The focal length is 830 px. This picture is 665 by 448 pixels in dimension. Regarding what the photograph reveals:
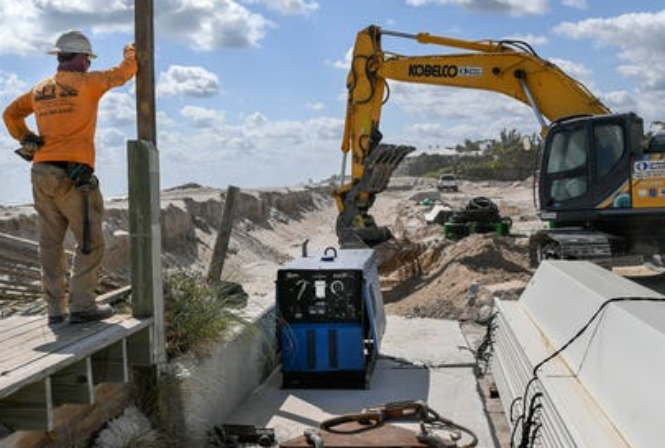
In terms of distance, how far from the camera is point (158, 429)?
5.74 metres

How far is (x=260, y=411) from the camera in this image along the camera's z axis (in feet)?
23.7

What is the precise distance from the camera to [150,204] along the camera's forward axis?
543 centimetres

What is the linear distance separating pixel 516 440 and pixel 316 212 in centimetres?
3988

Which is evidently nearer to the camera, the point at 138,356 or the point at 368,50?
the point at 138,356

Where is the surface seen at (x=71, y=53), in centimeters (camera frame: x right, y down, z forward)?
(-163, -106, 518)

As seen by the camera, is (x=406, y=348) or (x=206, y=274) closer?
(x=206, y=274)

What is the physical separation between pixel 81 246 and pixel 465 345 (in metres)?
5.77

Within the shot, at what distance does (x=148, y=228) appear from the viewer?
17.8 ft

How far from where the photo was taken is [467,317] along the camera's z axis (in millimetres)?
11576

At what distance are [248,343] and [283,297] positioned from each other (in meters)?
0.57

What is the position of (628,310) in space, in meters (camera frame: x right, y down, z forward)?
(1.58, 0.47, 4.39)

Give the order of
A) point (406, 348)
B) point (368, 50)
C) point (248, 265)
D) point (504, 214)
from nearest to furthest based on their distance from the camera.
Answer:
point (406, 348) → point (368, 50) → point (248, 265) → point (504, 214)

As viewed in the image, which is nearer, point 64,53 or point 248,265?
point 64,53

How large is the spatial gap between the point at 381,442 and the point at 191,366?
4.92ft

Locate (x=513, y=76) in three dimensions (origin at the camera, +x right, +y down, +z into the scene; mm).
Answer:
(3210, -2625, 14637)

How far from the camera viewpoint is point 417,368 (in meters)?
8.73

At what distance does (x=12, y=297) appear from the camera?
5.92 metres

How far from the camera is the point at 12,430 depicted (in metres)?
4.09

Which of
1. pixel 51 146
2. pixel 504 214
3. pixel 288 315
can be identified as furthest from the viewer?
pixel 504 214

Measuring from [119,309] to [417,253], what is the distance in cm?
1100

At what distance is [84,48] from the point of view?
5.20 meters

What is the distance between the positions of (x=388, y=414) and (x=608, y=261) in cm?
693
